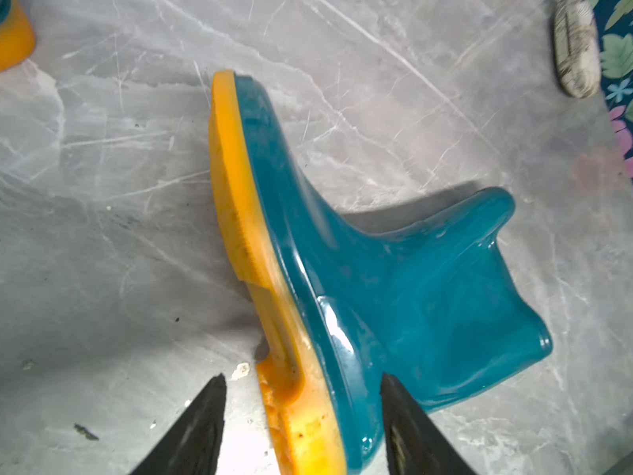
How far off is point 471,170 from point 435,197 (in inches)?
2.64

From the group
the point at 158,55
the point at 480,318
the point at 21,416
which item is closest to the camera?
the point at 21,416

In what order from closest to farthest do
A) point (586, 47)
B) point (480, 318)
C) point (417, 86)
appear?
point (480, 318) < point (417, 86) < point (586, 47)

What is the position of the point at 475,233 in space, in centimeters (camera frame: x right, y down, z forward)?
(14.2, -0.3, 24.1)

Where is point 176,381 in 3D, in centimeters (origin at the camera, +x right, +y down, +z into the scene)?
(-9.1, 8.8, 16.9)

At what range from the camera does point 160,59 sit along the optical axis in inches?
8.06

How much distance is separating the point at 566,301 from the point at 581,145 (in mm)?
230

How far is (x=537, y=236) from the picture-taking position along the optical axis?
1.064 ft

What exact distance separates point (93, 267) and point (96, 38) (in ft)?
0.522

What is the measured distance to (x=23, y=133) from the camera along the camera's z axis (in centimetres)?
16.5

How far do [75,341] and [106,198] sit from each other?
8.6 centimetres

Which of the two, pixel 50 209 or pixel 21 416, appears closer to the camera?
pixel 21 416

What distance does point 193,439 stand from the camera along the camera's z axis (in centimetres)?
6.7

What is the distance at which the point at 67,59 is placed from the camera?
18.2 centimetres

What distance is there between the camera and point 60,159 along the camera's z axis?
169 mm

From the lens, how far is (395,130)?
27.7 centimetres

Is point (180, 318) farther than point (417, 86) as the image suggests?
No

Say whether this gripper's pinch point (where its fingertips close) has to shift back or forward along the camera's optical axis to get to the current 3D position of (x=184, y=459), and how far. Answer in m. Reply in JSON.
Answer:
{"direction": "back", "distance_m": 0.033}

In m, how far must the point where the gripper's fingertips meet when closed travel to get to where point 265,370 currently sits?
0.078

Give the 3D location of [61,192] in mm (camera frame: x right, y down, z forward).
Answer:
(-165, -27, 166)

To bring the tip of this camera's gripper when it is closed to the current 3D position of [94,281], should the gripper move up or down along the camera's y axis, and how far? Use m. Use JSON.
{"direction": "up", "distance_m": 0.025}

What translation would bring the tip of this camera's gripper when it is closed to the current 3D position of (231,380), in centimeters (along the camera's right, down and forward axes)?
(-5.6, 4.2, 8.6)

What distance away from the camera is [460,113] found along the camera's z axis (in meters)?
0.319

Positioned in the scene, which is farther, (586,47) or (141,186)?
(586,47)

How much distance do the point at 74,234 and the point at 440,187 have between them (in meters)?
0.312

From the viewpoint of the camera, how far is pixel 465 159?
0.306 meters

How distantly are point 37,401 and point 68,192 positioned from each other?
0.117m
